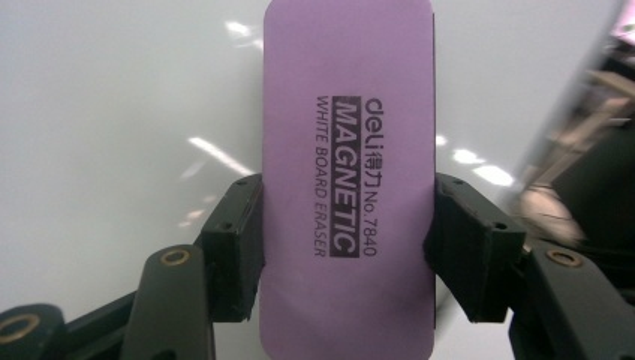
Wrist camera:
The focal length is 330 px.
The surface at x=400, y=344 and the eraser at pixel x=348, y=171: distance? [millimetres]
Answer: Just about 54 mm.
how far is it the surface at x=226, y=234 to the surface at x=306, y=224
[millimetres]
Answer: My estimate is 31 mm.
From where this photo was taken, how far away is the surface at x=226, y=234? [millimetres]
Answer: Maybe 69 mm.
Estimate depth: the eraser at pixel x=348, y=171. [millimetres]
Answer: Roughly 95 mm from the viewpoint.
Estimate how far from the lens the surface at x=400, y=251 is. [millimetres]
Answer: The camera is 95 mm from the surface at x=400, y=251.
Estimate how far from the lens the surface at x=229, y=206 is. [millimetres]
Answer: Looks like 82 mm.
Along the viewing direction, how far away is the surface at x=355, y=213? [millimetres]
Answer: Looks like 95 mm.
